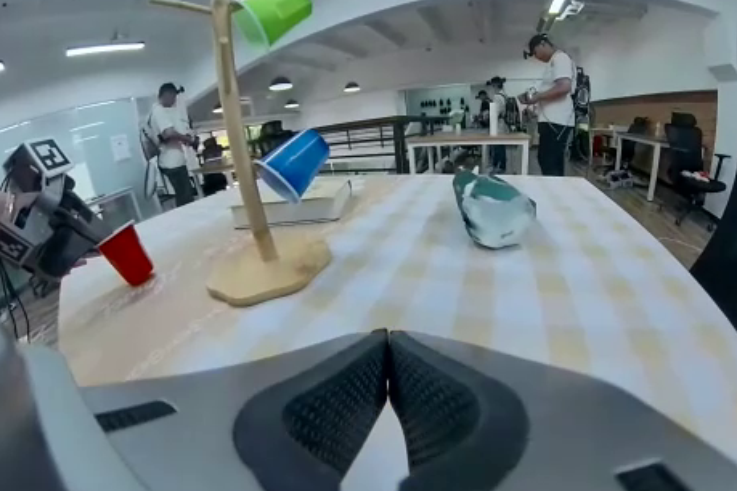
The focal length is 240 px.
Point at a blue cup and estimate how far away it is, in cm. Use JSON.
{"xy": [291, 166], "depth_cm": 26.1}
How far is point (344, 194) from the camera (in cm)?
48.6
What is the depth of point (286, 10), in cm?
20.9
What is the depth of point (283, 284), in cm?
23.3
